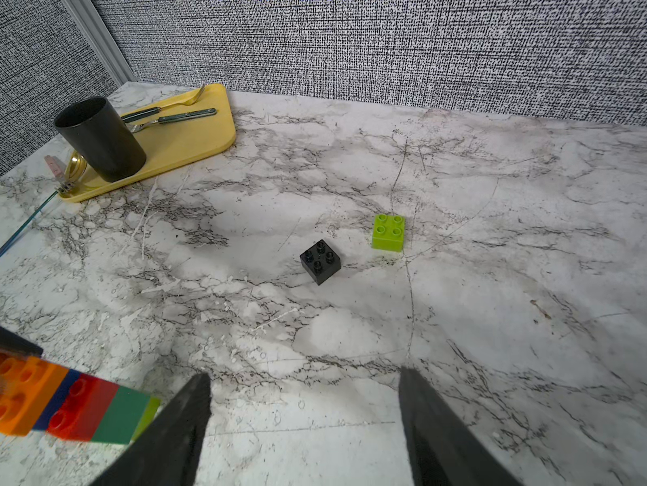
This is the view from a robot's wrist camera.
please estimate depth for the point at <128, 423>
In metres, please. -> 0.196 metres.
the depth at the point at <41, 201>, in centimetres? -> 43.0 centimetres.
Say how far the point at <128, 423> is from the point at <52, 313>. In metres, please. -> 0.218 metres.
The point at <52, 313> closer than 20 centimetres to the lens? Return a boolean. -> False
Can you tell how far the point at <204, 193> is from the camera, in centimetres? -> 39.6 centimetres.
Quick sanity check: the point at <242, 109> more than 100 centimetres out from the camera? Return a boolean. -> False
